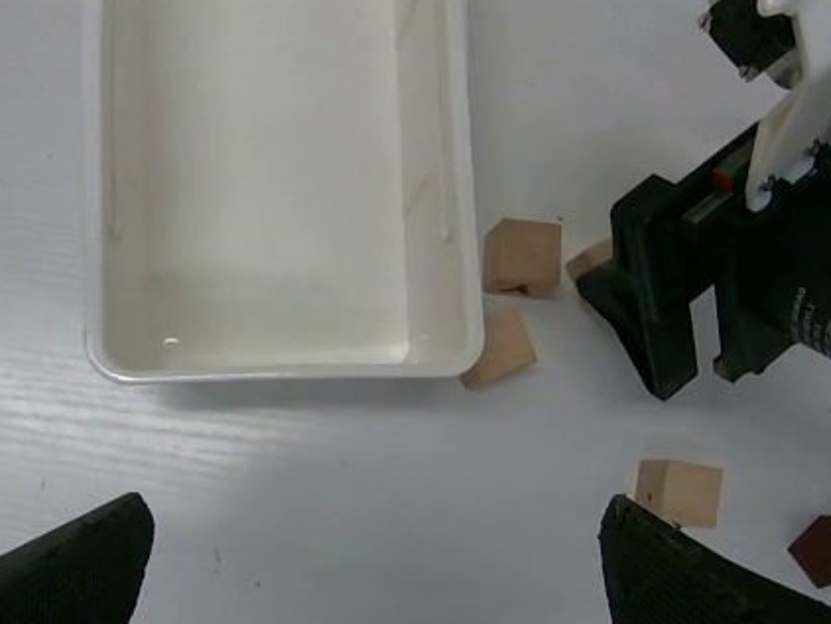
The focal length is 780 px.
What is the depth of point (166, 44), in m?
0.364
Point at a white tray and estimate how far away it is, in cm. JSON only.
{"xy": [280, 211], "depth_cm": 37.1}
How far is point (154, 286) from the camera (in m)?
0.358
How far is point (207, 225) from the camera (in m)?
0.364
